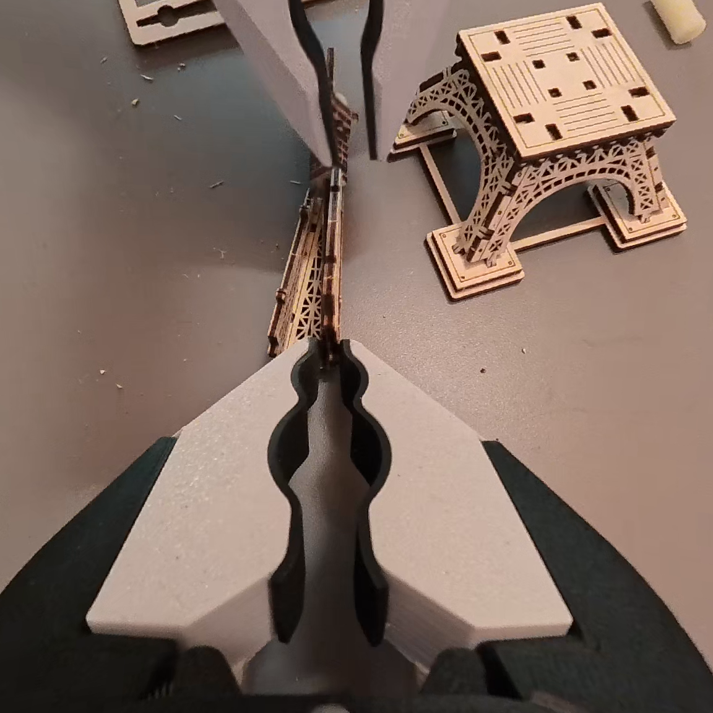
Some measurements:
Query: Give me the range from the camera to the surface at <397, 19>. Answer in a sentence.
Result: The surface at <397, 19> sits about 112 millimeters away.
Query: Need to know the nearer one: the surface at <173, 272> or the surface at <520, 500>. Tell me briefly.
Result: the surface at <520, 500>
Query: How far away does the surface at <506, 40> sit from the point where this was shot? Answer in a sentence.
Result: That's 157 millimeters.
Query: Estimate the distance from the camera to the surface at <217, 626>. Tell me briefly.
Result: Around 62 millimeters.
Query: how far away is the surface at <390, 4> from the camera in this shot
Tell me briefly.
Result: About 110 millimeters from the camera.
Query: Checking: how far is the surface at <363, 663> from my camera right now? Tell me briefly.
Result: Roughly 128 millimeters from the viewpoint.
